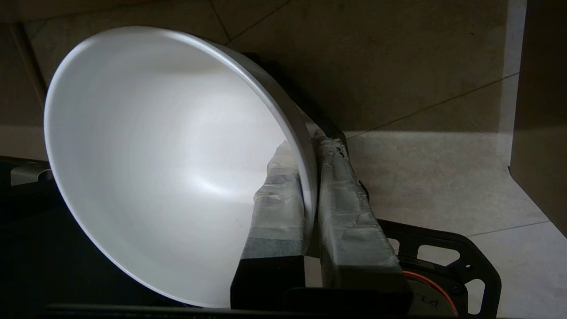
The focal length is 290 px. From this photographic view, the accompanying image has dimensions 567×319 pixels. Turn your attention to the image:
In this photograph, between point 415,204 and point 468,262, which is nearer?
point 468,262

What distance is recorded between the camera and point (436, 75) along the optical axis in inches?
22.80

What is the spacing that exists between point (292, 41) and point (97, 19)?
1.839 ft

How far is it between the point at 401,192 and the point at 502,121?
0.259 metres

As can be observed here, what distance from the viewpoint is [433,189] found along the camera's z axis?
685 mm

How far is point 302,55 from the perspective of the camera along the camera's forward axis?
66.2 cm

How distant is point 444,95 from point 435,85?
0.099ft

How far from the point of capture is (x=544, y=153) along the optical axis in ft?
1.448

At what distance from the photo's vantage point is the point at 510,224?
26.10 inches

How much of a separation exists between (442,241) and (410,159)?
0.446m

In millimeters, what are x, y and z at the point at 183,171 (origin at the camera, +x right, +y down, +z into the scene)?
(-59, 6, 161)

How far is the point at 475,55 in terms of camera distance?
0.554 m

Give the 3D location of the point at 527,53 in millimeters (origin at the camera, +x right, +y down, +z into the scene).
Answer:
(425, -188, 498)

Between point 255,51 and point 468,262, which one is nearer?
point 468,262

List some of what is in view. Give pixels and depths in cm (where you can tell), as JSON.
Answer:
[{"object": "dish", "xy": [168, 164]}, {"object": "tiled floor", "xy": [443, 177], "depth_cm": 66.2}]

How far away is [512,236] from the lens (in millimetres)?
671

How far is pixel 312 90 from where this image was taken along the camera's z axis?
69.1 cm

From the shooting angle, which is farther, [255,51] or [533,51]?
[255,51]
